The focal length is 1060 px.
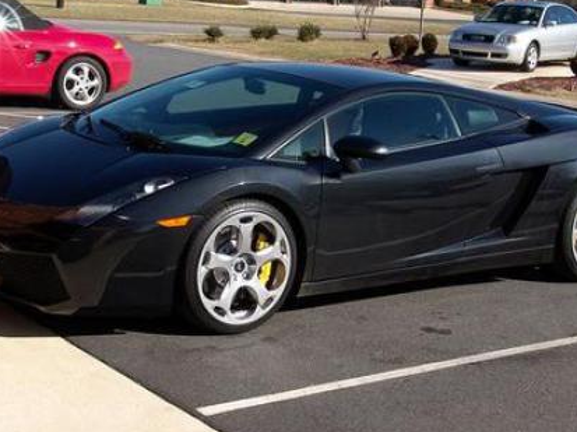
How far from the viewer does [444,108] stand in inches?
247

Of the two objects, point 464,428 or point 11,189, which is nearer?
point 464,428

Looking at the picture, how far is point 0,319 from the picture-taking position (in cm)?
540

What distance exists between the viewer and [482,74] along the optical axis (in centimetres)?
2392

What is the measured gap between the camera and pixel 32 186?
17.3ft

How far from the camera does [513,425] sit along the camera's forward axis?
4.48 metres

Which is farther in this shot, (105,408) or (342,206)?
(342,206)

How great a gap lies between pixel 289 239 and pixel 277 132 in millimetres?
583

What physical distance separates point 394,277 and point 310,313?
0.52 meters

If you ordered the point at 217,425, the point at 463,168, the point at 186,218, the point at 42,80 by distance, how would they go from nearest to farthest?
the point at 217,425 → the point at 186,218 → the point at 463,168 → the point at 42,80

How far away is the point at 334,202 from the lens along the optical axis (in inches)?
220

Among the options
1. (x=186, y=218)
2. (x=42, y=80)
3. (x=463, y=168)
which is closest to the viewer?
(x=186, y=218)

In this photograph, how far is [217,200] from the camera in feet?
17.0

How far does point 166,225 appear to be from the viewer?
5.04 meters

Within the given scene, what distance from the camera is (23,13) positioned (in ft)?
42.2

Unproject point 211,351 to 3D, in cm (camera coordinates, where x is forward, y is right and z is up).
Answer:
(515, -37, -65)

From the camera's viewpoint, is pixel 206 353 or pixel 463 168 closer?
pixel 206 353

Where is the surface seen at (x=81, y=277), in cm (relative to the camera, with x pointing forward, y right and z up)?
(494, -96, -28)

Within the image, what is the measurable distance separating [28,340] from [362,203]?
1.86 meters

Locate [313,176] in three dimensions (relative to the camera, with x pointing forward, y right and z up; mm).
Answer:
(5531, 131, 204)

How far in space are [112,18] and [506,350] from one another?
3634 centimetres

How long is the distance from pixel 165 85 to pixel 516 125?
2.19 meters

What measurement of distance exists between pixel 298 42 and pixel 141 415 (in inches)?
1153
